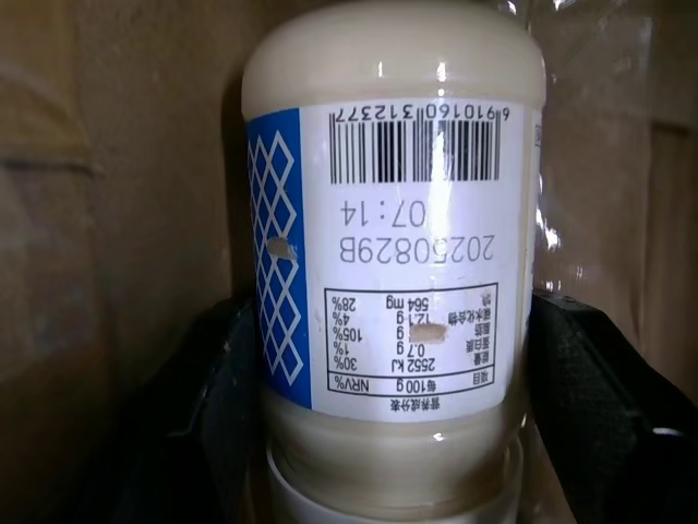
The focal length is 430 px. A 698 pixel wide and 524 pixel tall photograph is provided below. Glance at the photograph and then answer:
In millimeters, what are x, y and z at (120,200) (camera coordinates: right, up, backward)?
(-41, 11, -78)

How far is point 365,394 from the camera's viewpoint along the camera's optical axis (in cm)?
7.2

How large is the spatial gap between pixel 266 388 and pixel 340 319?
0.025 m

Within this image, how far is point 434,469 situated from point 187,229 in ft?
0.215

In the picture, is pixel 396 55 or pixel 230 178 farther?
pixel 230 178

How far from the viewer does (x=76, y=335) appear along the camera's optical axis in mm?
73

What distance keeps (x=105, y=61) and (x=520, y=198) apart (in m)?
0.077

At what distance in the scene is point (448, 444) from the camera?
0.240 ft

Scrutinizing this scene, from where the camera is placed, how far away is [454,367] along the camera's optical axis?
7.1cm

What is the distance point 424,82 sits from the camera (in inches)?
2.54

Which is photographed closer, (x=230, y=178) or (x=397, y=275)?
(x=397, y=275)

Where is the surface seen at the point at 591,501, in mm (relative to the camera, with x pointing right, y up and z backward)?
(40, -38, -68)

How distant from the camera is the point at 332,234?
6.9 centimetres

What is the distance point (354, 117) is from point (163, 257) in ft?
0.153

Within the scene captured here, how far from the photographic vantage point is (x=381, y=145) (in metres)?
0.066

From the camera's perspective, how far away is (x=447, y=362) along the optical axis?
0.231 feet

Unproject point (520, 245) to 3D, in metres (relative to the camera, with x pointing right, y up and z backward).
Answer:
(0.031, 0.003, -0.074)

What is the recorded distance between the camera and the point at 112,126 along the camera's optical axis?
3.01 inches

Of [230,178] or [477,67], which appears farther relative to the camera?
[230,178]

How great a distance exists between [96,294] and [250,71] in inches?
1.87

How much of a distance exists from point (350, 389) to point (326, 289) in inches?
0.69
